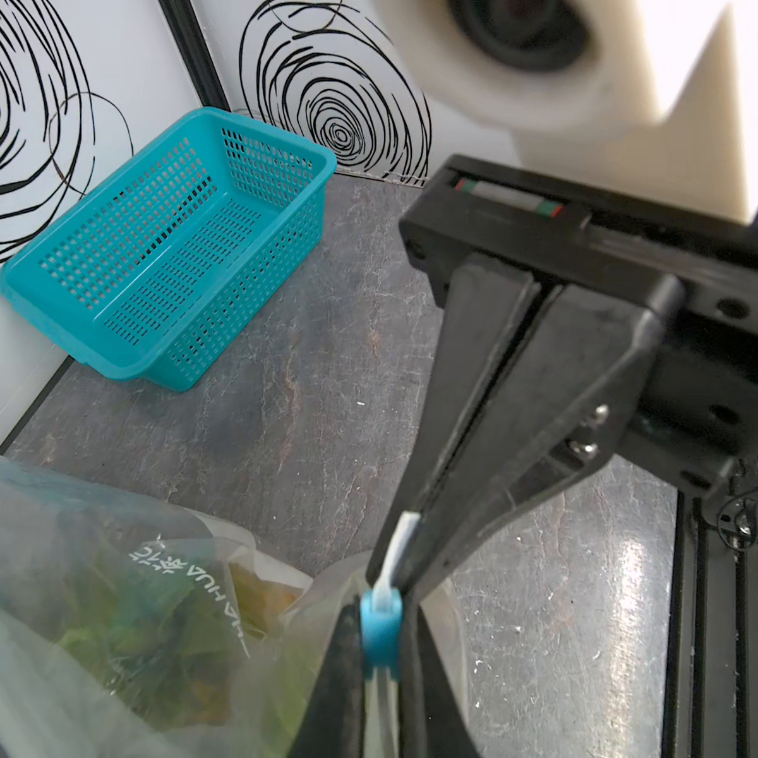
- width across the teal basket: 25.5 cm
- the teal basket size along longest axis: 35.9 cm
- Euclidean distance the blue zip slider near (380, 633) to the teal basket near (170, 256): 64.7 cm
